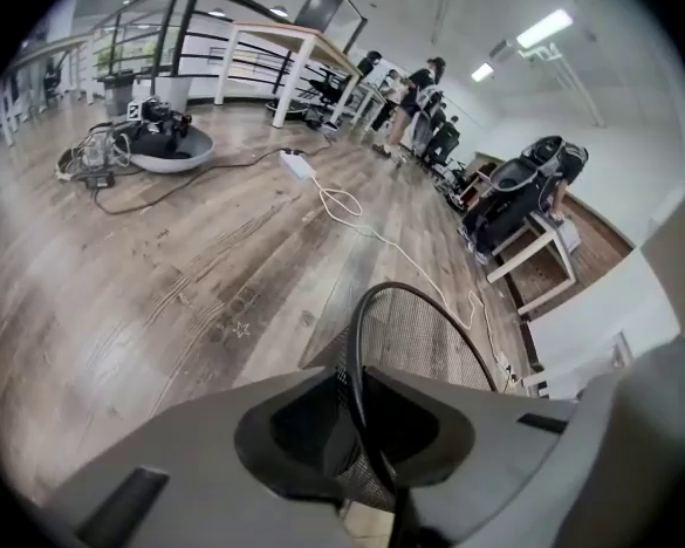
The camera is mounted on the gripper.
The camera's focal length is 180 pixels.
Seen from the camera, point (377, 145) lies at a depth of 2462 millimetres.
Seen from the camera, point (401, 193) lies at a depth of 1456 millimetres.
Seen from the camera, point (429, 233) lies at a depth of 1209 millimetres.
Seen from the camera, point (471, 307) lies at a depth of 903 millimetres.
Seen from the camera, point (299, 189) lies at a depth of 742 millimetres.
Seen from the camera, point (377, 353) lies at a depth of 460 millimetres.
